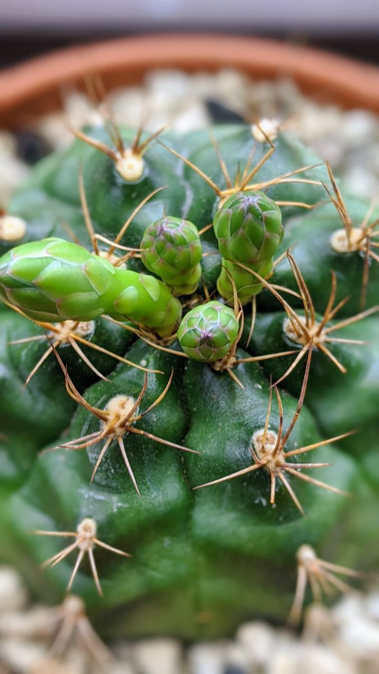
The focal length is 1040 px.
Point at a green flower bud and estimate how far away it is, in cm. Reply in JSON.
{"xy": [173, 253], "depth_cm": 14.2}
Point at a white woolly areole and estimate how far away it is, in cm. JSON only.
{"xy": [70, 329], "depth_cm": 15.8}
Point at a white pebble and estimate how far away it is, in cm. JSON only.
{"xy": [256, 642], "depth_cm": 19.8}
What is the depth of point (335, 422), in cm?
17.1
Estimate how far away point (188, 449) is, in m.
0.158
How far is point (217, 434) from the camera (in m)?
0.158
